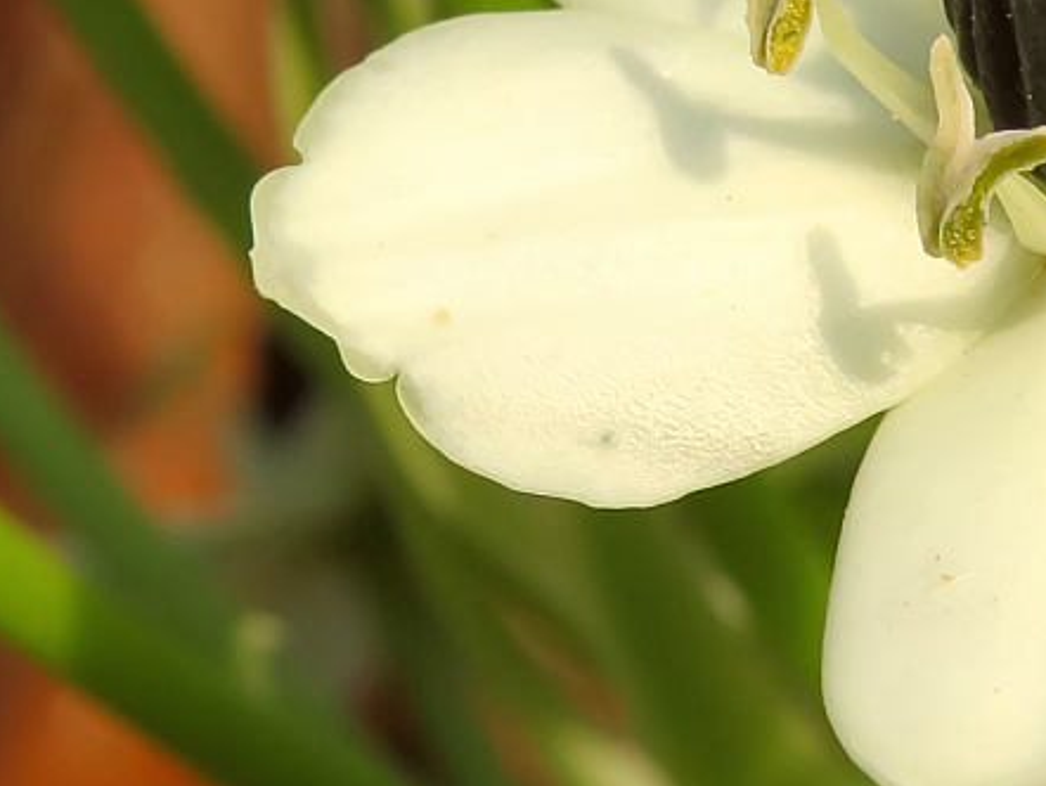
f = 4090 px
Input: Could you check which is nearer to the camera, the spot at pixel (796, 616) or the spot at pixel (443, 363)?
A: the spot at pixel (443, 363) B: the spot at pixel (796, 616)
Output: A
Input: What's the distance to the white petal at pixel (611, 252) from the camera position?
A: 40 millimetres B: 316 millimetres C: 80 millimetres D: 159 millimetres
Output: C
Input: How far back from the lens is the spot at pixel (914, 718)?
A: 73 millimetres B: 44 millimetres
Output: A
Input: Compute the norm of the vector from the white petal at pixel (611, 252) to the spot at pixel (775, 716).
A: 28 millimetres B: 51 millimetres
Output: A
